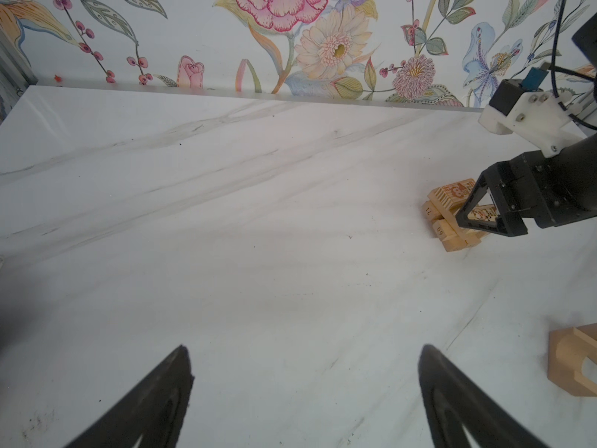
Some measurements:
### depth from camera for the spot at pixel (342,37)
452 mm.

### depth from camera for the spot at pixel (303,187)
381 mm.

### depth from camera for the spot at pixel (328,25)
435 mm.

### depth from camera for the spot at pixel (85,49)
426 mm.

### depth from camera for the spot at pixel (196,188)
358 mm.

